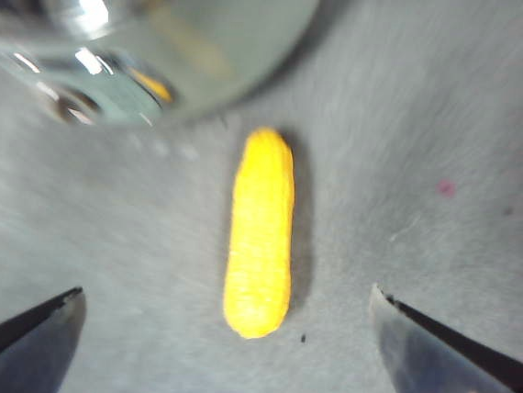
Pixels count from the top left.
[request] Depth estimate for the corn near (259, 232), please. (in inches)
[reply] ~10.3in
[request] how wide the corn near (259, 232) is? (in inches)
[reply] ~1.6in
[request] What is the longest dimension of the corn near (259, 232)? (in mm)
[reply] ~140mm
